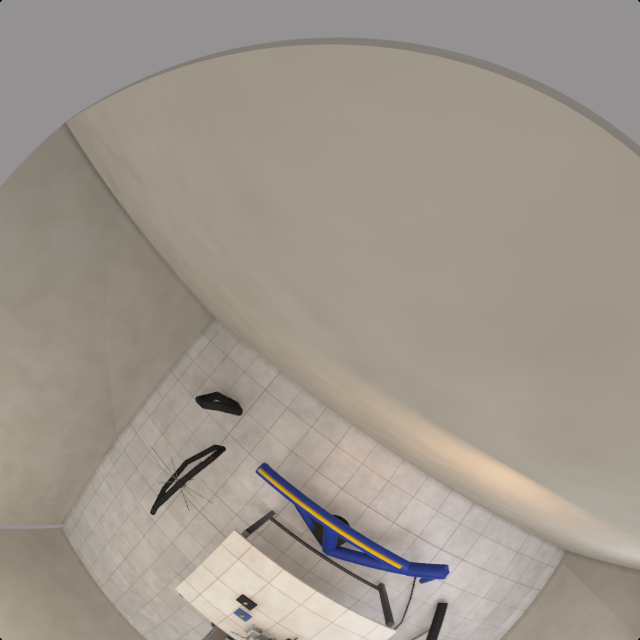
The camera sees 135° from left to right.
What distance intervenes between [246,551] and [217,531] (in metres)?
0.98

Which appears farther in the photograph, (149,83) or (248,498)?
(248,498)

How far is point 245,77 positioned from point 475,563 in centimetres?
337.5

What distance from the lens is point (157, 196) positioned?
0.68 metres

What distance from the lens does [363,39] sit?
129mm

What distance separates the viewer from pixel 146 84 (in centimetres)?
24.1

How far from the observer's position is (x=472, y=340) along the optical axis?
0.28m

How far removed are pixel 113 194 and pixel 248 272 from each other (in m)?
1.66

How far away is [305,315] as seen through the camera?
63.3 cm

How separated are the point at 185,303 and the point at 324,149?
277.4 cm

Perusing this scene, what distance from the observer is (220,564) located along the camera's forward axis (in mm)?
1301

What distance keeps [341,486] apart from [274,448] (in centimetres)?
73.0

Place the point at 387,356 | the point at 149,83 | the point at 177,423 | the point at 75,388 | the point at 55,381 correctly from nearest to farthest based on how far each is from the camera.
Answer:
the point at 149,83 < the point at 387,356 < the point at 55,381 < the point at 75,388 < the point at 177,423

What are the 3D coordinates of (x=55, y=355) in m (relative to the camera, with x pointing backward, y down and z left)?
(-1.481, 0.295, 2.196)

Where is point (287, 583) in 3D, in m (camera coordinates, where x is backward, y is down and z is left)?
(-1.226, 1.801, 0.222)

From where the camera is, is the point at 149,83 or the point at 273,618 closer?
the point at 149,83

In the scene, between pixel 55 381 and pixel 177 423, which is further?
pixel 177 423

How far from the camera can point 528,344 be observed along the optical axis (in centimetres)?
21.7

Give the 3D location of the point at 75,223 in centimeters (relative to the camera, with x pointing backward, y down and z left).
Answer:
(-124.3, -66.1, 167.5)

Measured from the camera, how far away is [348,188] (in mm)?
231

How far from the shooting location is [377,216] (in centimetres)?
23.8

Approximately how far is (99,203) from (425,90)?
212.2 cm

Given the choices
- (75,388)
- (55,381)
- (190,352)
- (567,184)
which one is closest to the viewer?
(567,184)
